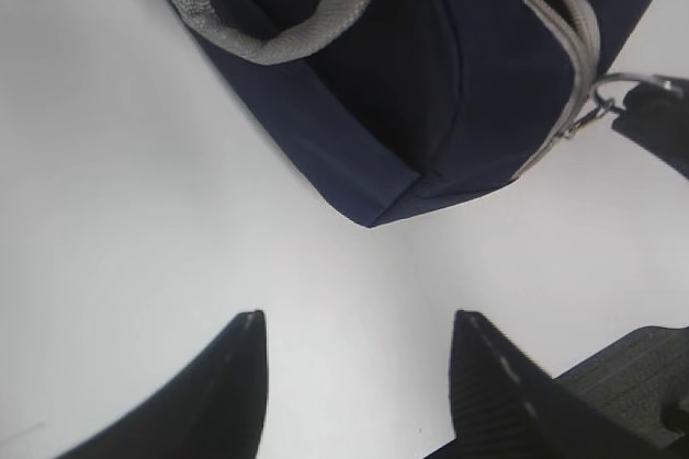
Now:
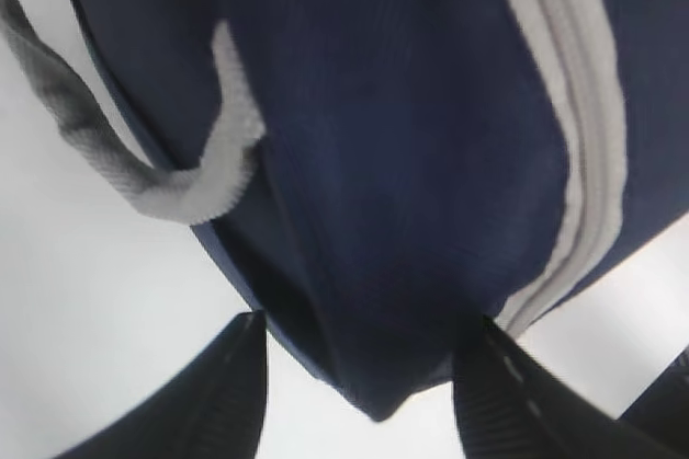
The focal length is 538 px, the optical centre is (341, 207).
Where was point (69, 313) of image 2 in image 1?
[38, 181]
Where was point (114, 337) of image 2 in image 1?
[70, 216]
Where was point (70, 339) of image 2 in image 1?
[30, 203]
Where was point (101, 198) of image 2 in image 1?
[106, 94]
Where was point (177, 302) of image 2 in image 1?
[137, 205]
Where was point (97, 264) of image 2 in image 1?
[80, 147]
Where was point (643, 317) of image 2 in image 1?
hidden
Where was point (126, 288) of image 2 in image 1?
[98, 177]
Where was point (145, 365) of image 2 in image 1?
[88, 249]
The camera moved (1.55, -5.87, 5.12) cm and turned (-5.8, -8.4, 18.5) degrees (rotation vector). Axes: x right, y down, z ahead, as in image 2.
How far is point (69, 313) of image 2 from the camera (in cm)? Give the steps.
Same point in image 1: (38, 181)
Lens distortion: small
Corrected for the turn = (38, 181) rotated by (5.8, 8.4, -18.5) degrees = (132, 210)
Parallax in y = 210 − 313 = -103 px
Pixels from centre = 210 − 207 = 3 px
Depth = (focal length × move down − pixels from centre × move ahead) ÷ parallax = (538 × (-5.87) − 3 × 5.12) ÷ (-103) = (-3158.06 − 15.36) ÷ (-103) = -3173.42 ÷ (-103) = 30.8 cm
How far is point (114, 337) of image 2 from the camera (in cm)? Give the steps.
Same point in image 1: (70, 216)
Lens distortion: small
Corrected for the turn = (70, 216) rotated by (5.8, 8.4, -18.5) degrees = (169, 232)
Parallax in y = 232 − 337 = -105 px
Pixels from centre = 232 − 207 = 25 px
Depth = (focal length × move down − pixels from centre × move ahead) ÷ parallax = (538 × (-5.87) − 25 × 5.12) ÷ (-105) = (-3158.06 − 128) ÷ (-105) = -3286.06 ÷ (-105) = 31.3 cm
